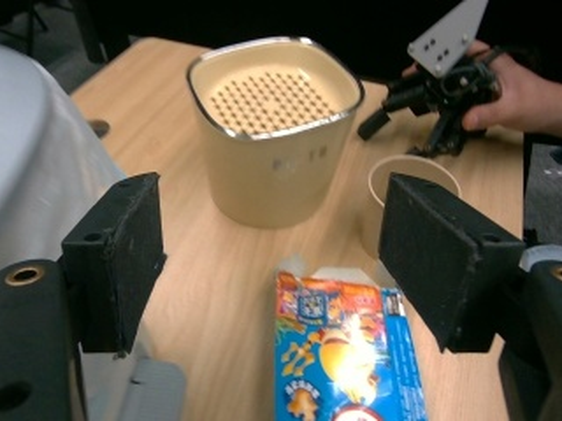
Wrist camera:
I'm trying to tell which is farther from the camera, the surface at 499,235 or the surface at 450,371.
The surface at 450,371
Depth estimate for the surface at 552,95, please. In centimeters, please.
41.4 centimetres
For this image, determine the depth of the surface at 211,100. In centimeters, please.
36.3 centimetres
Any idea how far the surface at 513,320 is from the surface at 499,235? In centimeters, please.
1.6 centimetres
